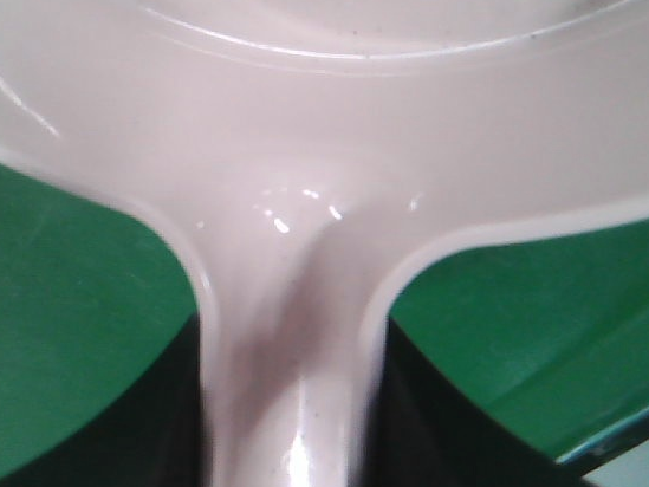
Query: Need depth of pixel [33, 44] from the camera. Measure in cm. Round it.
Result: 11
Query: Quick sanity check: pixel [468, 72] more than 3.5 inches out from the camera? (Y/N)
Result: Y
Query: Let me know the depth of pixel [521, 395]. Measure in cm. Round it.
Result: 22
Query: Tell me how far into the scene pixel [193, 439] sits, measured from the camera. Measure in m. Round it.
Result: 0.08
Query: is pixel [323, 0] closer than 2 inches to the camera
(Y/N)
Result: N
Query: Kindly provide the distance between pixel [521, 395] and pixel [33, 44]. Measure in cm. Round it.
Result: 19
